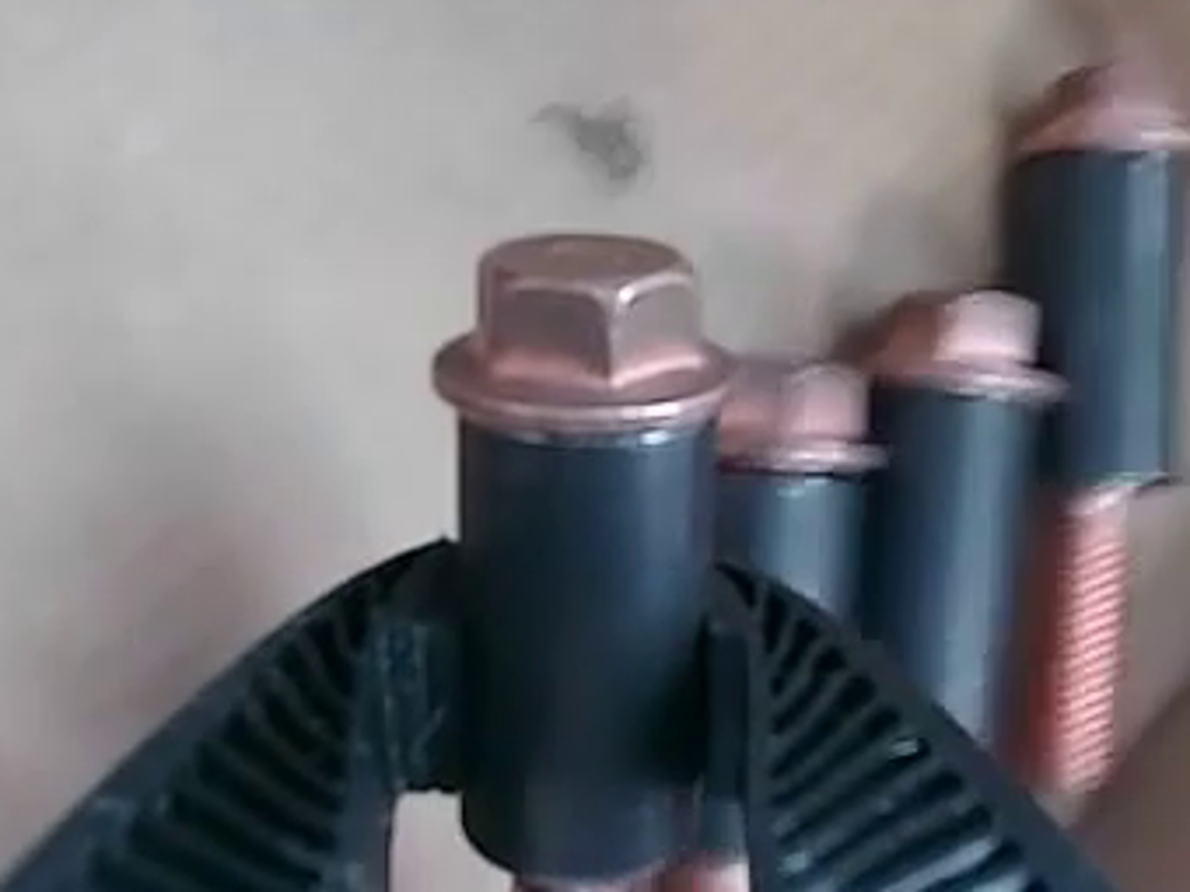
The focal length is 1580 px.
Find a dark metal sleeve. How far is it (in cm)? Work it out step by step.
Position in the image: (586, 536)
Edge pixels: (586, 442), (586, 883)
Size in the image = 883 - 442 = 441 px
Actual size: about 3.4 cm
Depth = focal length * actual size / size in the image = 1580 * 3.4 / 441 = 12.2 cm
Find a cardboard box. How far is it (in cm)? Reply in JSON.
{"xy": [50, 75], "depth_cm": 15.4}
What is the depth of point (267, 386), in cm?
15.9
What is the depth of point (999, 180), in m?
0.200
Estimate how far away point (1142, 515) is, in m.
0.203
